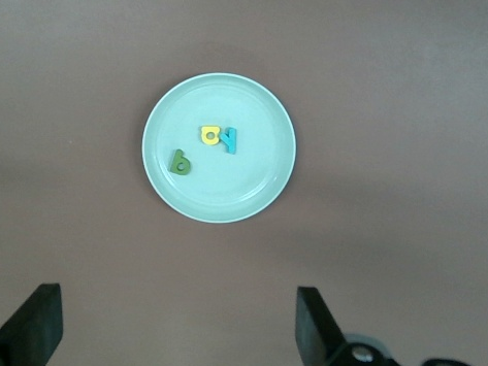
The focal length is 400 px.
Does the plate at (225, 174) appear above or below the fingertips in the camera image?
above
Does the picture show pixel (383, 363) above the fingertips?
no
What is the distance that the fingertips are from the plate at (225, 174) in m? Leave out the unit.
0.382
